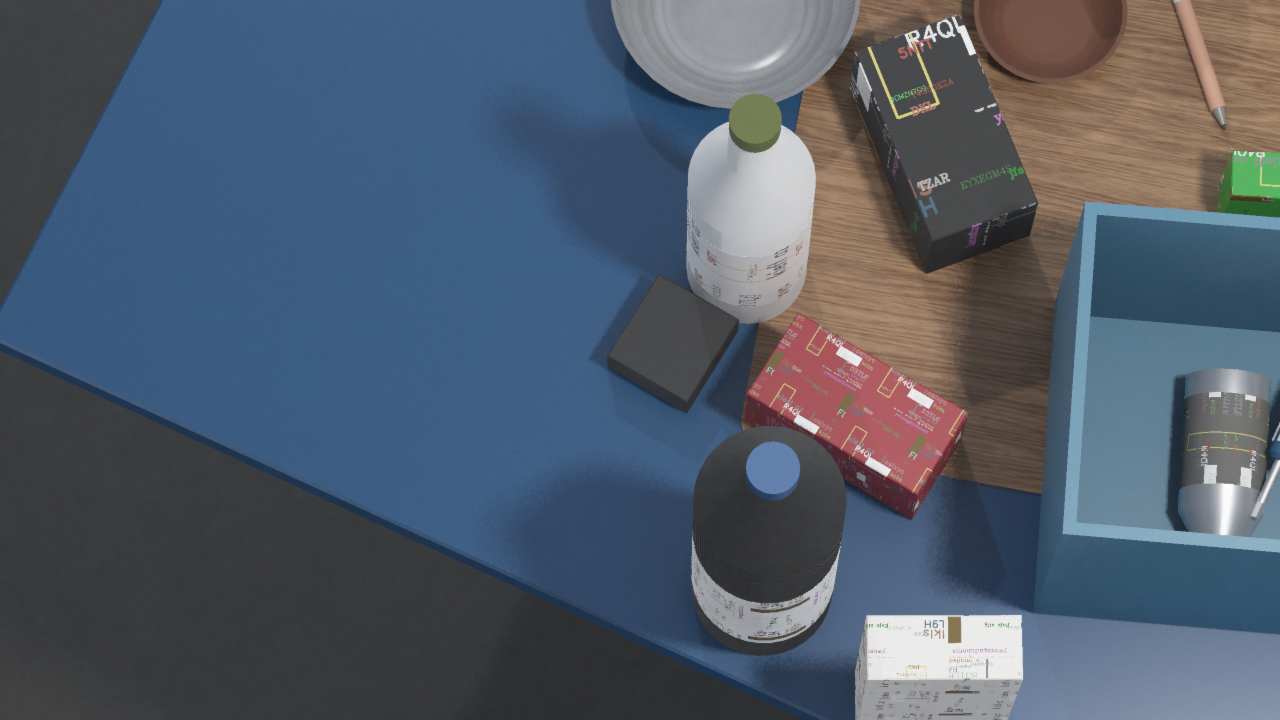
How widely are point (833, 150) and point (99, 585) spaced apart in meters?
0.91

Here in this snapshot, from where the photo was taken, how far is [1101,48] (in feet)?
9.70

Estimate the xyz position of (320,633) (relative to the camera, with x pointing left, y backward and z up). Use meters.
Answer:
(0.248, -3.606, -0.212)

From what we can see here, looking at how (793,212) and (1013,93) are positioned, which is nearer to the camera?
(793,212)

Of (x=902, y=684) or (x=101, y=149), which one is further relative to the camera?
(x=101, y=149)

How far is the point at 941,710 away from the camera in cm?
278.4

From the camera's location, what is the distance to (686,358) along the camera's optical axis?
113.90 inches

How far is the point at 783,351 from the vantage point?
9.352 ft

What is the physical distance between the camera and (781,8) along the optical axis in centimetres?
297.6

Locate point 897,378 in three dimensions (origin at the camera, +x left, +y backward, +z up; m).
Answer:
(-0.158, -2.846, -0.011)

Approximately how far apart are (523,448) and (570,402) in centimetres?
4.2

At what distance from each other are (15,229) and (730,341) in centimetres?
95.6

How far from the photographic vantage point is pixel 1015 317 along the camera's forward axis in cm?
292.6

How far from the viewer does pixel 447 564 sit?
362.0cm

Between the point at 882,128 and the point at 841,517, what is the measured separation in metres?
0.34

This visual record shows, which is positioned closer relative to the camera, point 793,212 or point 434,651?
point 793,212

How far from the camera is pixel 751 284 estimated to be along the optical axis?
2839 millimetres
